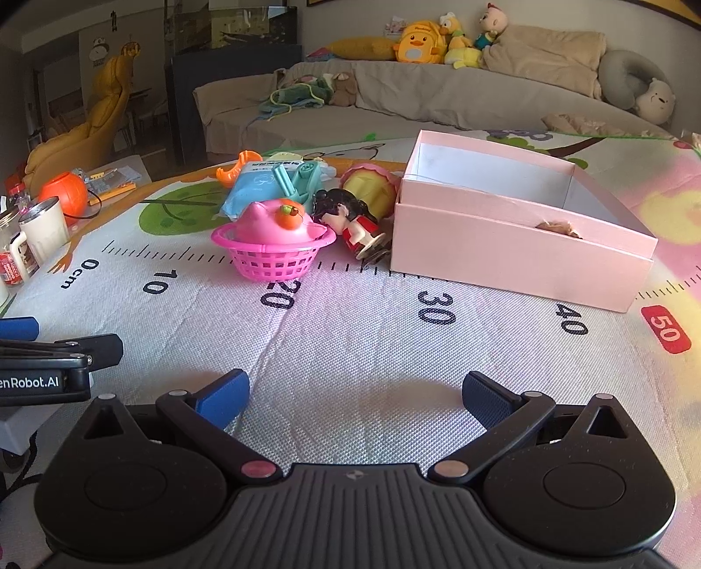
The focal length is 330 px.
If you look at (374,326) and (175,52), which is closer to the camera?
(374,326)

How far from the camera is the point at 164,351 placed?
16.3 centimetres

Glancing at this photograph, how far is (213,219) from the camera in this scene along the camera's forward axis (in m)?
0.293

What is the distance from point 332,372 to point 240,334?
0.059 metres

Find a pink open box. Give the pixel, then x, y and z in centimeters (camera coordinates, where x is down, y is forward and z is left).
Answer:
[522, 245], at (-3.2, 18.6, -10.6)

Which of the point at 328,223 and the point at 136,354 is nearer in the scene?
the point at 136,354

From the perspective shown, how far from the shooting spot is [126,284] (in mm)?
210

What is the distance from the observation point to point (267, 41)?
180.5 cm

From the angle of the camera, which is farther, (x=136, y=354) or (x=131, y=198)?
(x=131, y=198)

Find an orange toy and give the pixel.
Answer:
(235, 169)

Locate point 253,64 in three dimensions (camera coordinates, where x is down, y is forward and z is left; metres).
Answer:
(-1.604, 1.757, 0.702)

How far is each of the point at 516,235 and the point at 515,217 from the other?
0.012 metres

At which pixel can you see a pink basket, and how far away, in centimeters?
[274,258], 18.1 centimeters

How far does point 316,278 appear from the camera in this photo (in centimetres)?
21.9

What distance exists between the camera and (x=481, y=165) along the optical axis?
32.9cm

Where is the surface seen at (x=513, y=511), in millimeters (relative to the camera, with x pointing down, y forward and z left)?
(36, 41, -26)

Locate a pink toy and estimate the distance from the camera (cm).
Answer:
(276, 221), 17.0 cm

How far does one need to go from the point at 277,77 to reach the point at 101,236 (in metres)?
2.083

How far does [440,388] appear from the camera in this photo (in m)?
0.152

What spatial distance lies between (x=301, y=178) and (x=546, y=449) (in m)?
0.246

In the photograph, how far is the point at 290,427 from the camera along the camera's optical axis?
13.4cm

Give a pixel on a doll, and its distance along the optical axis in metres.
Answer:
[355, 219], 0.215 metres

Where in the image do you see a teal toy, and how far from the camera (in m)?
(302, 180), 0.248 m
